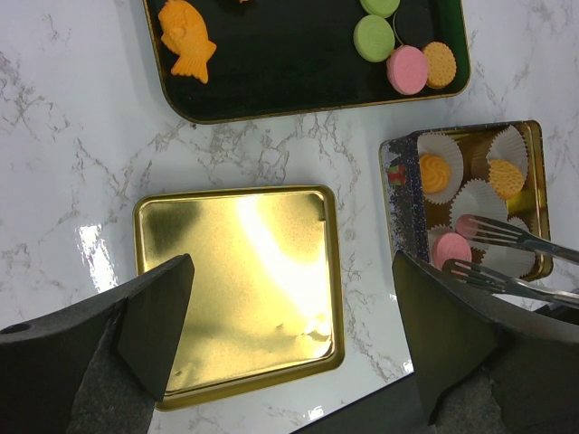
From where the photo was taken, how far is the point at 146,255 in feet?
0.921

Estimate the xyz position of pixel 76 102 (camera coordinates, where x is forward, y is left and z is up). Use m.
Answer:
(0.265, 0.165, 0.088)

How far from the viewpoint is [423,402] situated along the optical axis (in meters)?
0.116

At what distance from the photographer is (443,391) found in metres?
0.099

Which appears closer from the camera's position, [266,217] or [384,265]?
[266,217]

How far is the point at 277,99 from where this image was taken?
318 mm

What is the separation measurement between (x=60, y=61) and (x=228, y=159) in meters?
0.142

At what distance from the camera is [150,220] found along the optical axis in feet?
0.922

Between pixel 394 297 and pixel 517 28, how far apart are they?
36.5cm

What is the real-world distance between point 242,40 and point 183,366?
0.284m

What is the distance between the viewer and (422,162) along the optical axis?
1.178 feet

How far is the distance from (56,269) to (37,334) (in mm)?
234

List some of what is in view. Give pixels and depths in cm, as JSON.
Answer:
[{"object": "gold lid", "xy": [236, 280], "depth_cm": 31.0}, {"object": "orange fish", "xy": [186, 39], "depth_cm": 27.5}, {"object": "orange swirl", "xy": [434, 172], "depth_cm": 36.0}]

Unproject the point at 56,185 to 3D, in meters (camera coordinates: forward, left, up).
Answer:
(0.262, 0.178, 0.025)

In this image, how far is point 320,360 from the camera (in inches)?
13.26

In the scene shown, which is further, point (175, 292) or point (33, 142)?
point (33, 142)

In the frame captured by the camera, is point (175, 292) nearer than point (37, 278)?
Yes

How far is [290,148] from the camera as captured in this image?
0.328 meters
